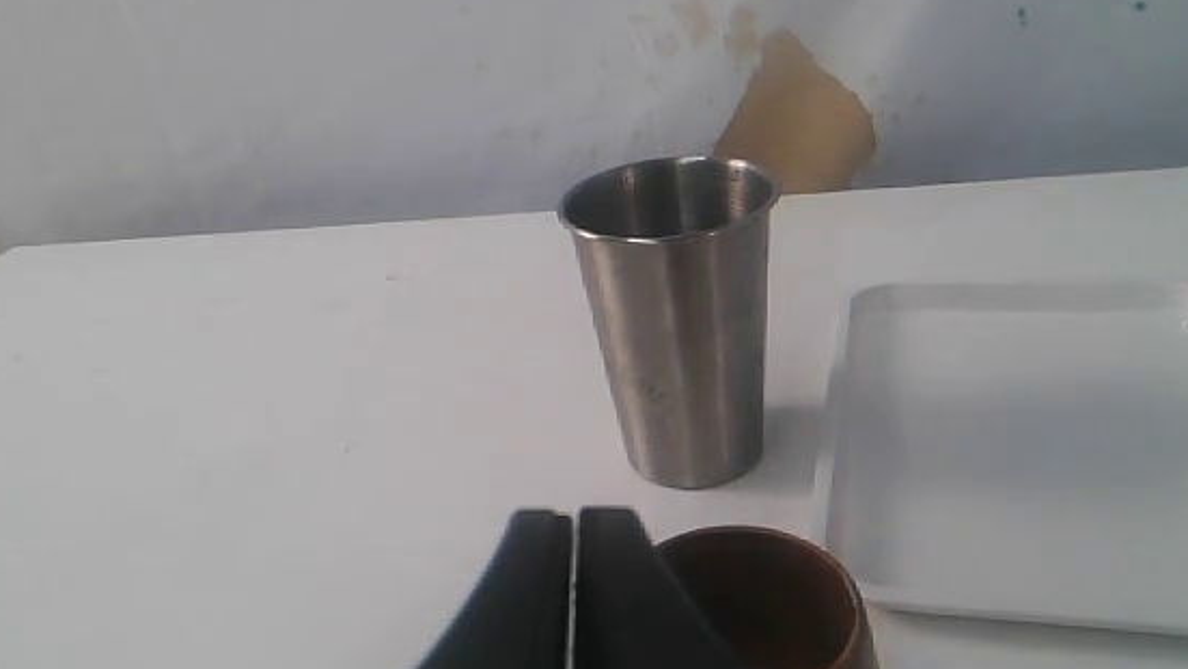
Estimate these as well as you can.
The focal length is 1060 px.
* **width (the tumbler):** 7 cm
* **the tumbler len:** 14 cm
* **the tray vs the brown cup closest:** The brown cup
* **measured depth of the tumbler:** 38 cm
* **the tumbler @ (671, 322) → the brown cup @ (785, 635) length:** 12 cm
